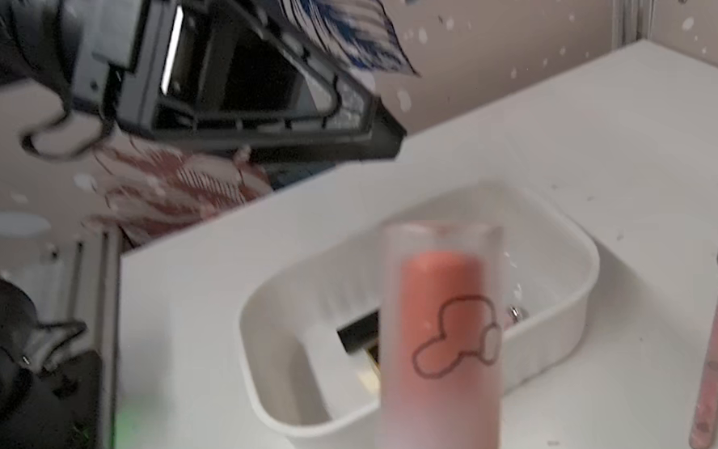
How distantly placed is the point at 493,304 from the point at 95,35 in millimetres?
191

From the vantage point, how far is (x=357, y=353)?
42.0cm

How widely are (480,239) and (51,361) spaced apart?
0.542m

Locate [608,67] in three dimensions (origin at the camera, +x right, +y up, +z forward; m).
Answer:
(0.320, 0.183, 0.688)

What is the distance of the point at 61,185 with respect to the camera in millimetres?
668

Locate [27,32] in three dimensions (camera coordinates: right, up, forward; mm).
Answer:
(-131, 69, 252)

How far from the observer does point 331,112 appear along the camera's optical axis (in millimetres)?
222

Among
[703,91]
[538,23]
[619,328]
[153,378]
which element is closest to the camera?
[619,328]

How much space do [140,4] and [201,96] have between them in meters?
0.032

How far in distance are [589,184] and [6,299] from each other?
0.479 metres

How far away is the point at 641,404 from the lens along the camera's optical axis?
12.57 inches

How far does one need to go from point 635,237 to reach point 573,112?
227 millimetres

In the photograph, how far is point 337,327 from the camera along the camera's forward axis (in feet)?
1.476

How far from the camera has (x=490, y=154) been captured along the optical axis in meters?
0.603

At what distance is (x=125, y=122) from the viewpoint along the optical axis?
0.216m

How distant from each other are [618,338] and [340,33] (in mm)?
470

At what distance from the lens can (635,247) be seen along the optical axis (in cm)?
43.0

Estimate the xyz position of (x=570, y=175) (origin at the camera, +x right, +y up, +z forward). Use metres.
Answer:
(0.214, 0.044, 0.534)

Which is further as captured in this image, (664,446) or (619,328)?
(619,328)

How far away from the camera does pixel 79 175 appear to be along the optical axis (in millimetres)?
669

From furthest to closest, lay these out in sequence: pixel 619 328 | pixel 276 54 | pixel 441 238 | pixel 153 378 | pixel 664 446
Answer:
pixel 153 378
pixel 619 328
pixel 664 446
pixel 276 54
pixel 441 238

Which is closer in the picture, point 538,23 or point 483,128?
point 483,128

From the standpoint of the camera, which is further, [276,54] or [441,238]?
[276,54]
